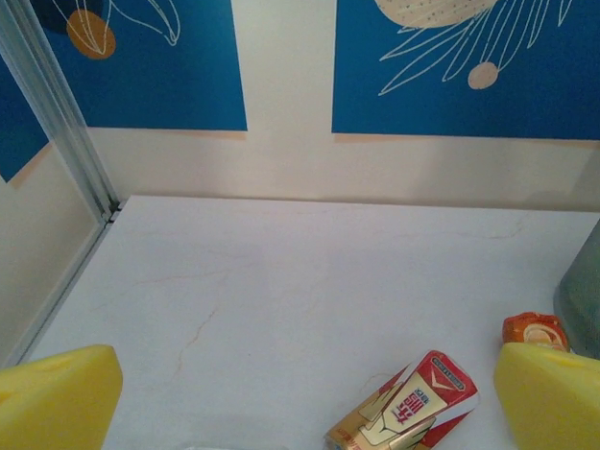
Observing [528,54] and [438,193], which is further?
[438,193]

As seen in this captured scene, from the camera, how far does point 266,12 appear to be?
0.444 m

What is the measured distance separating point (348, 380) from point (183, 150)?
412mm

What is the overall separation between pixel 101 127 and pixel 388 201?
1.536 feet

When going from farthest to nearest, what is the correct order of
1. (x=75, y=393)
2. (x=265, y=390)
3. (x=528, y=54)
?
(x=528, y=54), (x=265, y=390), (x=75, y=393)

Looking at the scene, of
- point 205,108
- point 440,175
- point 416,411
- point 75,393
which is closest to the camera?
point 75,393

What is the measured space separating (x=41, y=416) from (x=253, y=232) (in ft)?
1.702

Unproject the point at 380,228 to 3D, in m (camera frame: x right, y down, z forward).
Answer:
(0.125, 0.006, 0.585)

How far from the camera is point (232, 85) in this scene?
510 millimetres

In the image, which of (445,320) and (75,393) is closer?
(75,393)

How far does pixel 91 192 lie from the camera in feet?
2.067

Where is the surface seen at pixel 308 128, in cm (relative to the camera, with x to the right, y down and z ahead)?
(1.3, -14.0, 54.6)

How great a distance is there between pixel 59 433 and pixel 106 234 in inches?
23.67

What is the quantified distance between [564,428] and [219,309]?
45.1cm

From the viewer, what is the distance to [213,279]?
20.55 inches

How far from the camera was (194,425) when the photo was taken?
0.388 m

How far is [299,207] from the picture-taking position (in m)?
0.624

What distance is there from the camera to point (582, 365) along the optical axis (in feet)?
0.249

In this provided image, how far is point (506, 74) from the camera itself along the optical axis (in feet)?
1.541

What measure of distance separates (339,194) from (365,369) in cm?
29.5

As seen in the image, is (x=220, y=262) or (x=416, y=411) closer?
(x=416, y=411)

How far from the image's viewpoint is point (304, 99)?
51.6cm

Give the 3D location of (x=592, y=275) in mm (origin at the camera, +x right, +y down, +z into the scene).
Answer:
(320, 56, 407)
